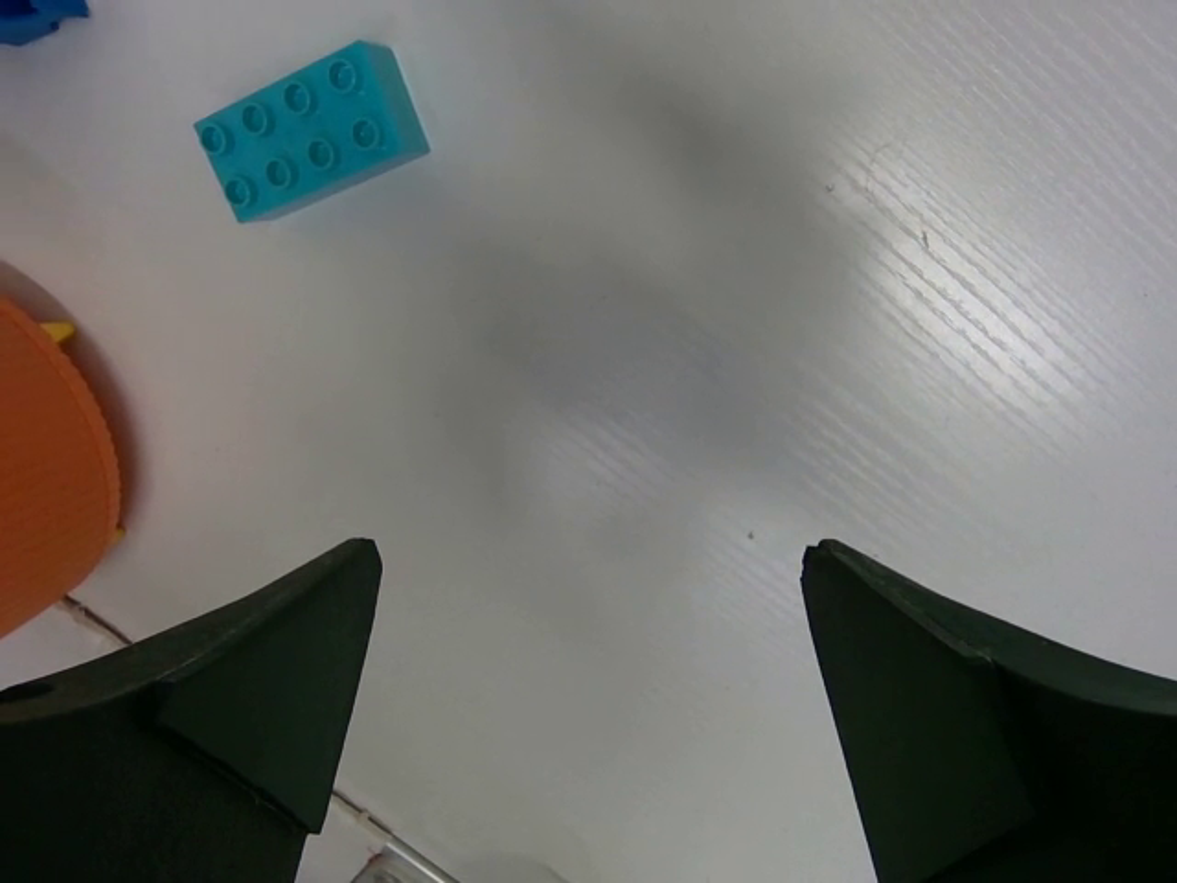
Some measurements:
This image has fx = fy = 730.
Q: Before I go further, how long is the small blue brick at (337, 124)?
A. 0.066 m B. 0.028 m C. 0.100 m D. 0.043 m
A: A. 0.066 m
